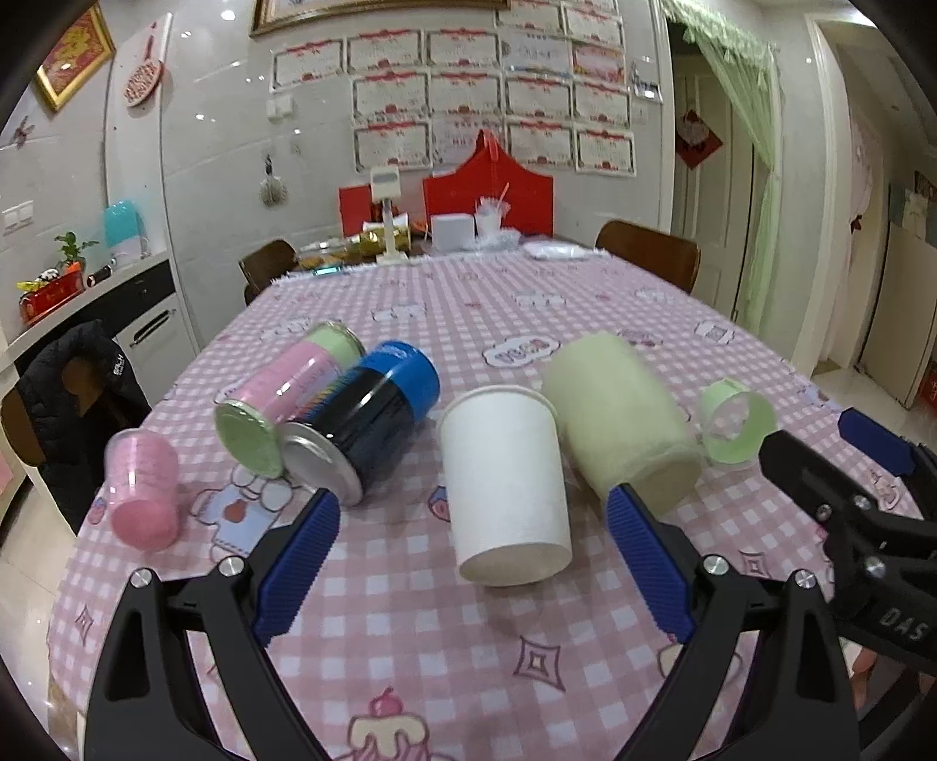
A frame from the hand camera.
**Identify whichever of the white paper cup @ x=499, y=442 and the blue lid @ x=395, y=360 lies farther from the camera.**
the blue lid

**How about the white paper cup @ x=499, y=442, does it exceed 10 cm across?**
no

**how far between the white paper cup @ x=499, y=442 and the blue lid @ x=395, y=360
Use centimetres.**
10.5 cm

